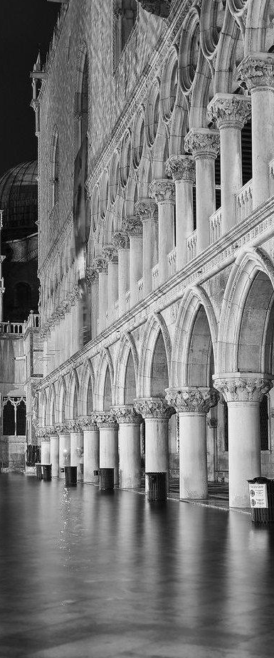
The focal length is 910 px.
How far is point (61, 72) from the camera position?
4831 centimetres

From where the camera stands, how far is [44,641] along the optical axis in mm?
6148

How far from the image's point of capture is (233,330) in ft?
59.1

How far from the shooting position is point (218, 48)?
19.1m

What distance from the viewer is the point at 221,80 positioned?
744 inches

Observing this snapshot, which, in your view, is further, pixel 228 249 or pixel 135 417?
pixel 135 417

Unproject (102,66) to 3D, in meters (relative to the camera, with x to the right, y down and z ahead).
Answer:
(-1.34, -10.06, 34.96)

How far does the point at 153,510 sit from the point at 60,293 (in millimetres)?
30346

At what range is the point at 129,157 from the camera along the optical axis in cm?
2942

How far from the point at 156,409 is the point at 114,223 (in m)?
8.53

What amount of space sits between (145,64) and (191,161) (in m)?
4.77

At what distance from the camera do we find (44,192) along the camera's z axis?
56825 millimetres

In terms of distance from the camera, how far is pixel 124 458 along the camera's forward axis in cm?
2916

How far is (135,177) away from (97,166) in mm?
6895

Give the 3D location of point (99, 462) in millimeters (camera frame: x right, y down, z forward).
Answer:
(-1451, 5133, 34800)

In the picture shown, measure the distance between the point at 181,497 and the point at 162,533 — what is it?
8.02 m

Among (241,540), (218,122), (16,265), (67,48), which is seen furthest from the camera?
(16,265)

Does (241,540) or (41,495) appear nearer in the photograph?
(241,540)

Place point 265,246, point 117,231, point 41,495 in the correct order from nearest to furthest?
point 265,246
point 41,495
point 117,231

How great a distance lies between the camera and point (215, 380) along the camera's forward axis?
18.3 meters

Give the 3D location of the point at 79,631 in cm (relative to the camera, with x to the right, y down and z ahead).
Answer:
(-42, 218, 651)

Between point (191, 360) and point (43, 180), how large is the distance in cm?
3756

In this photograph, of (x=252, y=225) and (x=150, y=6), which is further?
(x=150, y=6)
